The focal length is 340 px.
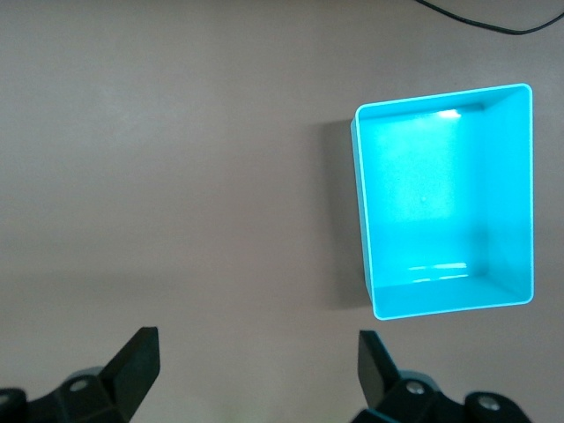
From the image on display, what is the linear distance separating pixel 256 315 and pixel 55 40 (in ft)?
1.909

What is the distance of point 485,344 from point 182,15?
30.91 inches

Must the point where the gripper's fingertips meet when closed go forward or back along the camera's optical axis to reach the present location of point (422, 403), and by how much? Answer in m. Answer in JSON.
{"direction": "back", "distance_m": 0.067}

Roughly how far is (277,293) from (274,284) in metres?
0.018

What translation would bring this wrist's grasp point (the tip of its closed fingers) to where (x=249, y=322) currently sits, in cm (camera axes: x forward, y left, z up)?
(47.0, 5.3, -14.3)

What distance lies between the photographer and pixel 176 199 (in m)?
0.599

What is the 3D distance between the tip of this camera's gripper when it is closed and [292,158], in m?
0.446

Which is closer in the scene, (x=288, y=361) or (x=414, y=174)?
(x=414, y=174)

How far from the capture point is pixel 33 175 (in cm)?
59.7

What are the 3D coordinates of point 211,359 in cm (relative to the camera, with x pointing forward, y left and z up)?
(64.8, 14.0, -27.9)

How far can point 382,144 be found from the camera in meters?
0.574

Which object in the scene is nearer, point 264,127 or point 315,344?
point 264,127

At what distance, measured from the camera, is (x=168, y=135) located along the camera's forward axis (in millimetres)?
580

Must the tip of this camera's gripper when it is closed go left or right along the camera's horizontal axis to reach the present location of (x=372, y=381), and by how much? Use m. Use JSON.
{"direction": "right", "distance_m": 0.043}

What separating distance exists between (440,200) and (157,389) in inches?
25.19

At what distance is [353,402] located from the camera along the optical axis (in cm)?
65.7

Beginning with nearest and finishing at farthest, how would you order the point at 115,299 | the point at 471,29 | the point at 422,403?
the point at 422,403 → the point at 471,29 → the point at 115,299

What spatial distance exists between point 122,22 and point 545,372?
3.201 feet

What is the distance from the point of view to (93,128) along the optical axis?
1.907ft

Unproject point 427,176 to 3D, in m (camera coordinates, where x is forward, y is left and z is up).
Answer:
(0.582, -0.246, 0.062)

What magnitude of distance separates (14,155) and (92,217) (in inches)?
6.69

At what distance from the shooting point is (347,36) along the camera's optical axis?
1.796 feet

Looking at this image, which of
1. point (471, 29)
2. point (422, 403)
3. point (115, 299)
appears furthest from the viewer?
point (115, 299)

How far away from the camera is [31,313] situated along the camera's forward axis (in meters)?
0.641

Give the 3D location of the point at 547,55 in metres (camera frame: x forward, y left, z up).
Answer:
(0.545, -0.424, 0.254)

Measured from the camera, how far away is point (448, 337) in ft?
2.065

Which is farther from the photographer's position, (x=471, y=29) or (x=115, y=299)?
(x=115, y=299)
